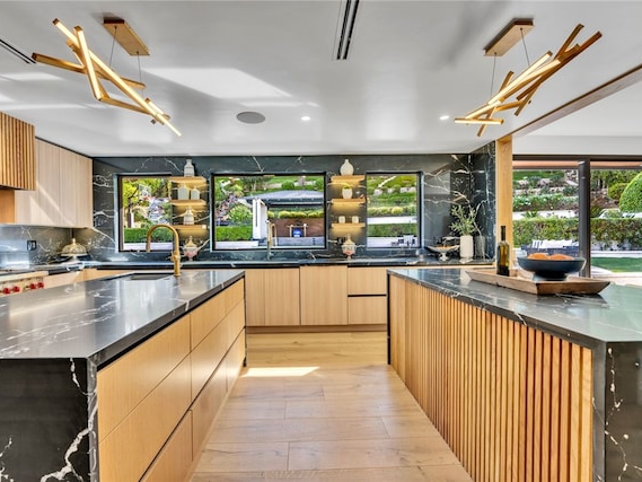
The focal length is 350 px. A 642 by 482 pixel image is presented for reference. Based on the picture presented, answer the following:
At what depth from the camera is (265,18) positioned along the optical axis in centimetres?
184

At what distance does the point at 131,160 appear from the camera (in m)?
4.82

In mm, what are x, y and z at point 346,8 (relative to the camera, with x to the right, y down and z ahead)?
(129, -1170, 1754)

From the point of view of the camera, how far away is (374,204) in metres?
5.11

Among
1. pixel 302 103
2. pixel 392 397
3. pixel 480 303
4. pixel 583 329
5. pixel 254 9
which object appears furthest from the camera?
pixel 302 103

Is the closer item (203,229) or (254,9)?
(254,9)

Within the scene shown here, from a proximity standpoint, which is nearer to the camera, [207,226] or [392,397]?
[392,397]

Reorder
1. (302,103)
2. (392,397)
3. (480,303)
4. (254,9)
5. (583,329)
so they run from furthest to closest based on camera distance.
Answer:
1. (302,103)
2. (392,397)
3. (254,9)
4. (480,303)
5. (583,329)

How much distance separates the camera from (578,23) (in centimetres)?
195

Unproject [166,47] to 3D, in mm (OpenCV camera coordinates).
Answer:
(-932, -1161, 2063)

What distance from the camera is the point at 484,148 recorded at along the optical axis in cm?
466

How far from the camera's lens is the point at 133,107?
6.61 ft

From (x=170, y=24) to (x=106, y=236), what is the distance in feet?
12.7

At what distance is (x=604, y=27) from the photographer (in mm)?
2015

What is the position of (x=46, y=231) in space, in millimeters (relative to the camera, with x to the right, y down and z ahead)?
(-3489, -114, 4309)

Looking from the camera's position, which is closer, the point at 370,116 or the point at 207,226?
the point at 370,116

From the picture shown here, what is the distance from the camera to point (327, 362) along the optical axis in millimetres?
3253

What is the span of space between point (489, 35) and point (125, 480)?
105 inches

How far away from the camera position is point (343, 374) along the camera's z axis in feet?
9.71

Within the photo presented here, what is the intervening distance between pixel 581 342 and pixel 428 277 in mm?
1454

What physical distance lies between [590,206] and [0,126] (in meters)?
6.83

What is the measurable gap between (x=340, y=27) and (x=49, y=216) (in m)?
3.93

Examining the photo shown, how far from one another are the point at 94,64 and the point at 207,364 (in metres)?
1.68
